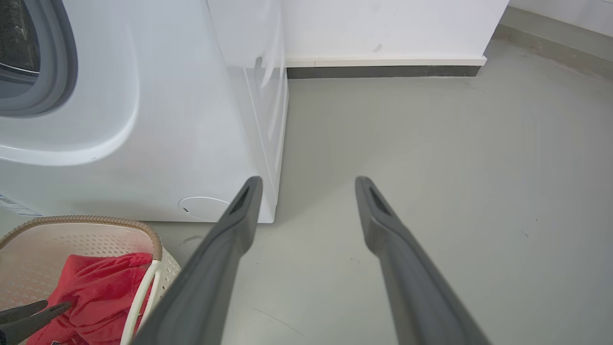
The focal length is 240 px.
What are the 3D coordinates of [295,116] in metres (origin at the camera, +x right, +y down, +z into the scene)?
(-0.028, -0.167, 0.744)

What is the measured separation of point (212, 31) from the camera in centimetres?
19.6

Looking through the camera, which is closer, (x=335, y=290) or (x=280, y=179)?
(x=335, y=290)

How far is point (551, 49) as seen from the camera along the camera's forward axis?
2.935 feet

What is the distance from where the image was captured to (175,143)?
0.299 meters

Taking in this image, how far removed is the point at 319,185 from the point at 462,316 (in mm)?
527

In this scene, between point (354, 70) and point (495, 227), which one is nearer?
point (495, 227)

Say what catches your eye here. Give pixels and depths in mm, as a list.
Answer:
- clothes (96, 283): 325 mm
- machine (167, 120): 270 mm
- basket (96, 220): 375 mm

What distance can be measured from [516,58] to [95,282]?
4.670 feet

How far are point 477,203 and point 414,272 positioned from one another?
1.963ft

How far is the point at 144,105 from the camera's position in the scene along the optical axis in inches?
9.91

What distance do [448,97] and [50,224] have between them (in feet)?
3.415

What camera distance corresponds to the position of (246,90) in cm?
29.4

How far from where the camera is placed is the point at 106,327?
0.313 meters

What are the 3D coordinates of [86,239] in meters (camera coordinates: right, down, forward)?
(-0.395, 0.128, 0.416)

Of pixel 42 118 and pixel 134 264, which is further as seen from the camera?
pixel 134 264

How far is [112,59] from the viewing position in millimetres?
233

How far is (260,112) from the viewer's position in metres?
0.371
